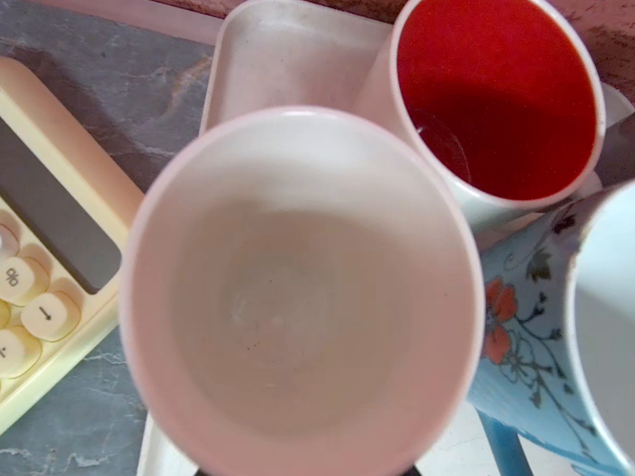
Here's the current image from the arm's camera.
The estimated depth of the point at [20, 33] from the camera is 18.6 cm.
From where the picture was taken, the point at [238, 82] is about 19.6 cm away.
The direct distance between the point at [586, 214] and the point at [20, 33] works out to 26.1 cm.
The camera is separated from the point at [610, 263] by 12.8 cm.
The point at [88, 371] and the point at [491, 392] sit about 16.6 cm from each other.
